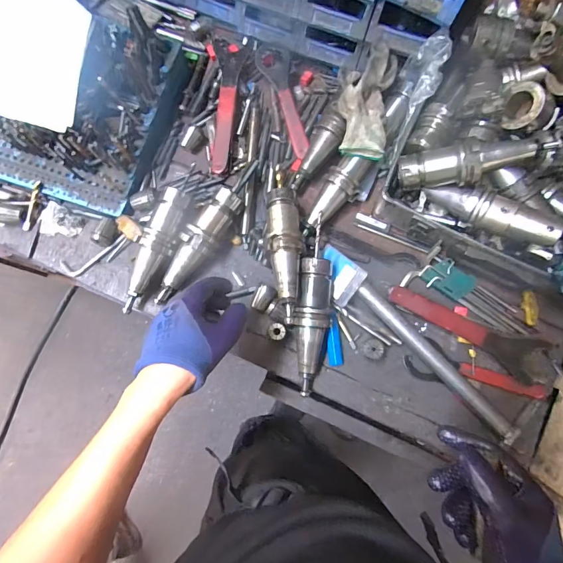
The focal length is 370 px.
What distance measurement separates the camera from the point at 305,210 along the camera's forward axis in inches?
22.91

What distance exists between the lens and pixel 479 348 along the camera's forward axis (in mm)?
546

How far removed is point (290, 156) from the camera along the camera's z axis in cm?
60.4

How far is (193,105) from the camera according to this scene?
608 mm

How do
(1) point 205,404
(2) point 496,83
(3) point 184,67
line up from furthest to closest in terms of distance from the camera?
(1) point 205,404 > (3) point 184,67 > (2) point 496,83

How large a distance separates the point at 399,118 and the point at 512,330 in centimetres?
36.0

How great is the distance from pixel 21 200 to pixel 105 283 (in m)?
0.19

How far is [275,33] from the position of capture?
23.94 inches

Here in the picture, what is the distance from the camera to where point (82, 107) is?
54.5 centimetres

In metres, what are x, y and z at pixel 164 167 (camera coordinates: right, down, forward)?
(-0.192, -0.187, 0.603)

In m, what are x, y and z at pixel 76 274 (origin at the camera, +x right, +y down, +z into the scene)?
(-0.316, -0.011, 0.565)

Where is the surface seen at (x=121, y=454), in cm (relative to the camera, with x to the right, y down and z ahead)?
(-14.6, 15.8, 33.5)

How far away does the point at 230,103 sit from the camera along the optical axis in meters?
0.60

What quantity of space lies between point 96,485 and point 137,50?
1.819 feet

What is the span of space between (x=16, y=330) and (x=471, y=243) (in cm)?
147.7

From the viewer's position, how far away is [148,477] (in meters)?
1.20

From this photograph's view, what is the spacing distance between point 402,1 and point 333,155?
0.669 ft

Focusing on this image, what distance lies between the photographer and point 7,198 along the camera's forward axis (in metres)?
0.58

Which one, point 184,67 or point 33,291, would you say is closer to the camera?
point 184,67

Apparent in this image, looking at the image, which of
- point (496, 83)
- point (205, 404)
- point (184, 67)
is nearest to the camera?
point (496, 83)

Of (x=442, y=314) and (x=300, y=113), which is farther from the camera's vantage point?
(x=300, y=113)

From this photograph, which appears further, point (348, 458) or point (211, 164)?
point (348, 458)

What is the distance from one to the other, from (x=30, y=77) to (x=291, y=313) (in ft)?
1.57
